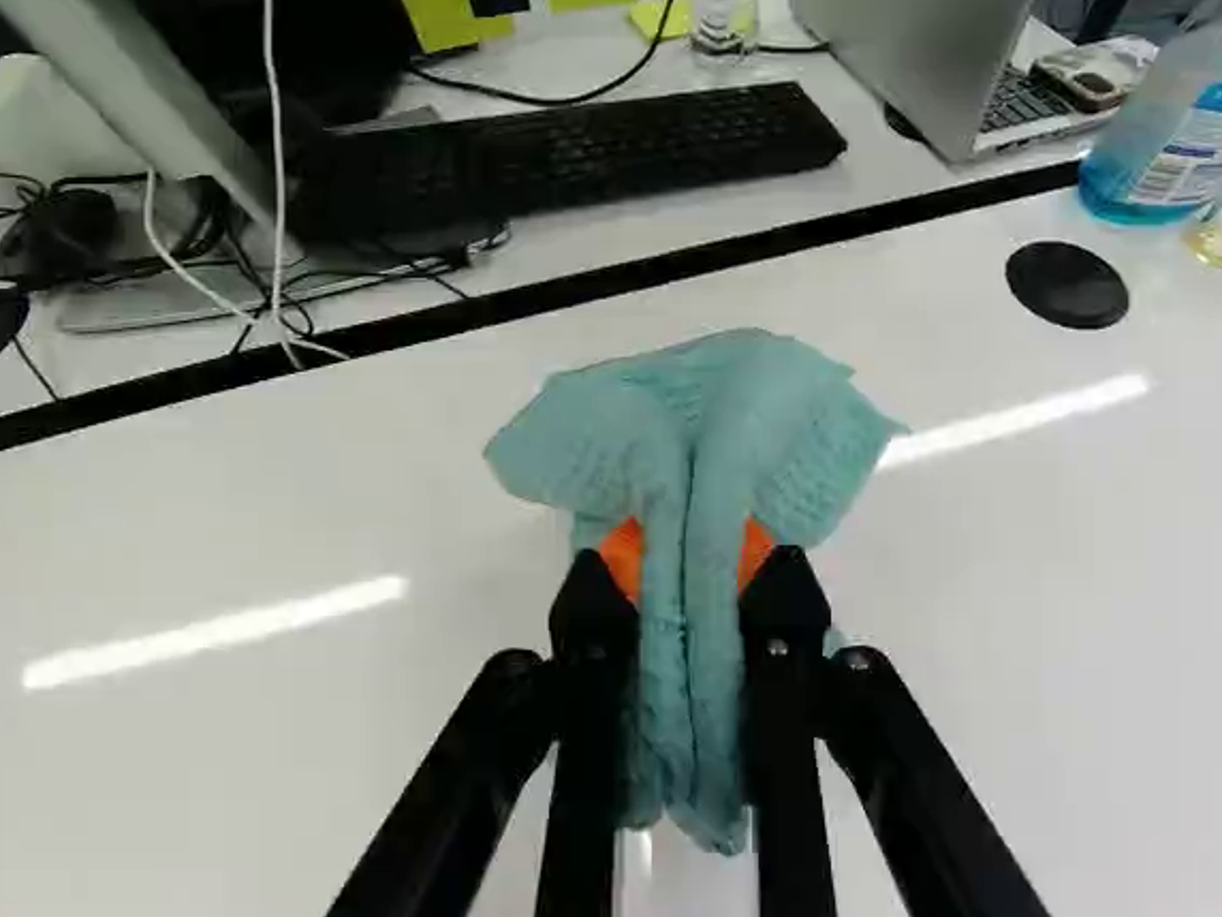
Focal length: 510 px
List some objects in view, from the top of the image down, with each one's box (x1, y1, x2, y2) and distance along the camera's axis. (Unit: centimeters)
1. black keyboard: [981, 68, 1072, 133], 46.5 cm
2. black keyboard: [291, 83, 846, 242], 39.6 cm

